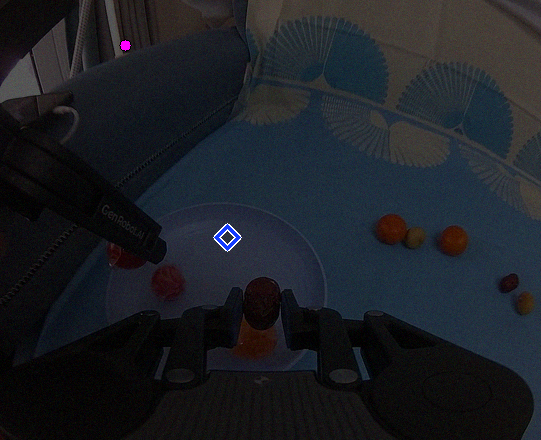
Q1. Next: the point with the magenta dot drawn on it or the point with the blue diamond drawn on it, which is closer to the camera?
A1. The point with the blue diamond drawn on it

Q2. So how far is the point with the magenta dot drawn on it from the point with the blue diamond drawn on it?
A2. 82.0cm

